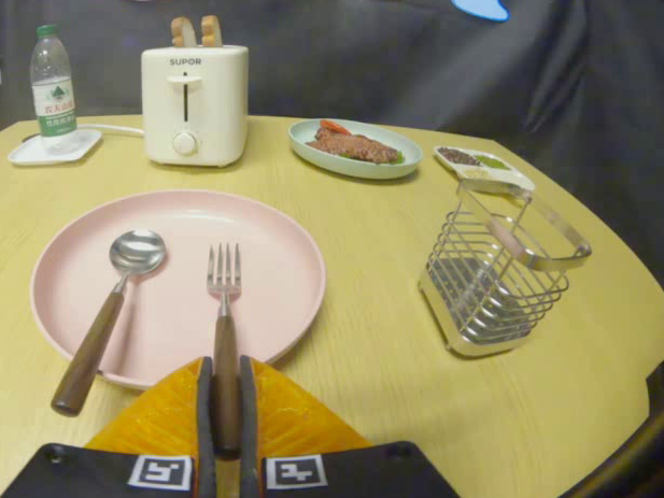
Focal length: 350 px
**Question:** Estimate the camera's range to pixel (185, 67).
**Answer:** 311 mm

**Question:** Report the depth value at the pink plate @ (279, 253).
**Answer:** 281 mm

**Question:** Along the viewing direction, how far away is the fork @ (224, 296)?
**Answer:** 223 mm

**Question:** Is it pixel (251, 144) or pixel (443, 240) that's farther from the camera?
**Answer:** Pixel (251, 144)

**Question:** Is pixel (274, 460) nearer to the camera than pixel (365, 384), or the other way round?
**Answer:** Pixel (274, 460)

